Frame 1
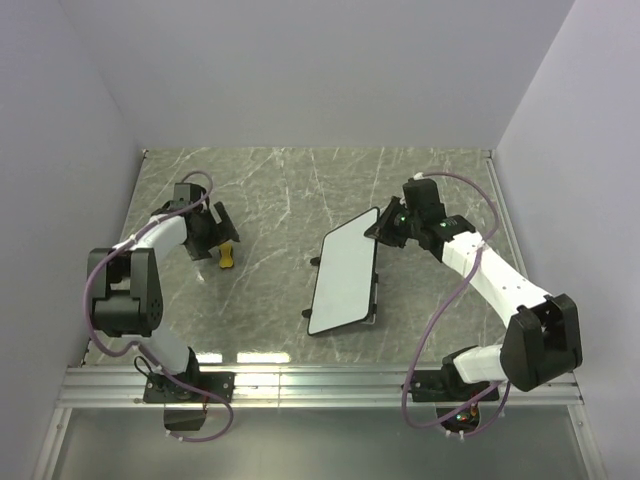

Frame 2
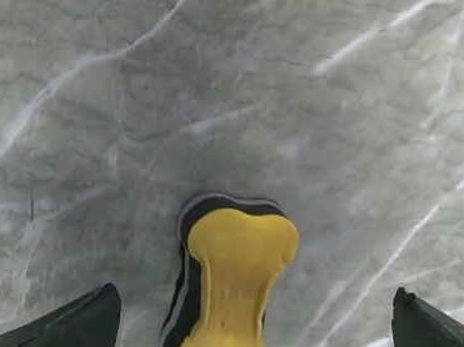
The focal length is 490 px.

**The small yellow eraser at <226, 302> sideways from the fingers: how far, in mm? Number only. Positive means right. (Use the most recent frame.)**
-10

